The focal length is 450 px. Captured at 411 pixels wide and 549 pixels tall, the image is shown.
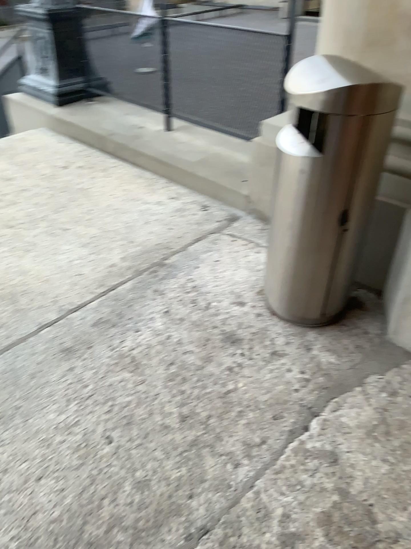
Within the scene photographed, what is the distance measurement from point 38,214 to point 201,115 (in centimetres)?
140

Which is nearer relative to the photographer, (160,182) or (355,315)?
(355,315)

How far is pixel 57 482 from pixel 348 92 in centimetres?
155

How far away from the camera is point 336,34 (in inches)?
86.3

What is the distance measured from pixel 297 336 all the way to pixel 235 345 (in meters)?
0.28

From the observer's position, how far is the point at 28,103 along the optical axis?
14.7 feet

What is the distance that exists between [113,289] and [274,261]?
2.67ft

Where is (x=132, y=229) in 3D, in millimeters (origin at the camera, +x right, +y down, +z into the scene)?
(-435, -236, 2744)

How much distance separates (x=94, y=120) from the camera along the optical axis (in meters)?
3.98

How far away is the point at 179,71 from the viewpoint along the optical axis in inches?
134

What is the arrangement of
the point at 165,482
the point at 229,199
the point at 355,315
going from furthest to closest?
the point at 229,199, the point at 355,315, the point at 165,482

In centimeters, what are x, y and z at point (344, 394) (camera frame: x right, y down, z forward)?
(54, 48, 174)

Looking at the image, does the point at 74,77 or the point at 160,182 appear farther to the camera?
the point at 74,77

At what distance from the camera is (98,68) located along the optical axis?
4098 millimetres

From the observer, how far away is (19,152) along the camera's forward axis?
3805 millimetres

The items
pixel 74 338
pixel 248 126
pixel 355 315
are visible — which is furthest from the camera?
pixel 248 126

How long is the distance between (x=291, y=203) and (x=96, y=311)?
103 cm

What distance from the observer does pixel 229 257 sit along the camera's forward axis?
8.19 feet

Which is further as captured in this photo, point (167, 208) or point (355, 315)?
point (167, 208)

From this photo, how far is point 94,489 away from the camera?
144cm

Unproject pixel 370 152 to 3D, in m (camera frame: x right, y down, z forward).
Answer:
(0.56, -0.39, 1.54)

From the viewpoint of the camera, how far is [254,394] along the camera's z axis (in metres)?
1.74

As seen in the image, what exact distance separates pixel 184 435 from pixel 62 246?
1429 mm
